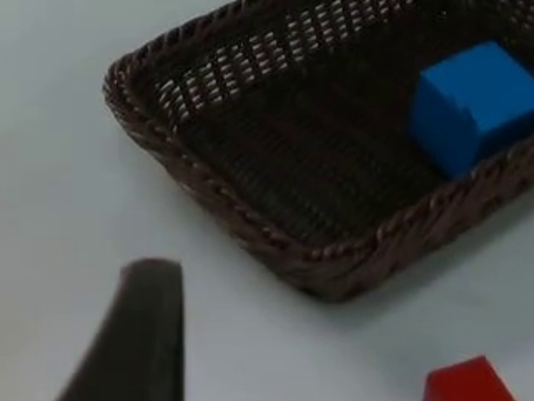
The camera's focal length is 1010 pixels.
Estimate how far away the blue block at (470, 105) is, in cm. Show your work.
Actual size: about 7.0 cm
Edge pixels: (417, 139), (528, 69)
Size in the image = sqrt((528 - 417)^2 + (139 - 69)^2) = 131 px
Depth = focal length * actual size / size in the image = 1010 * 7.0 / 131 = 54.0 cm
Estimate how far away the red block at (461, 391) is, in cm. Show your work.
Actual size: about 3.5 cm
Edge pixels: (425, 391), (508, 391)
Size in the image = 508 - 425 = 83 px
Depth = focal length * actual size / size in the image = 1010 * 3.5 / 83 = 42.6 cm
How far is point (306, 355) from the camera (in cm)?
49.1
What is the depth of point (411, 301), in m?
0.511
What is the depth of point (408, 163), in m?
0.568
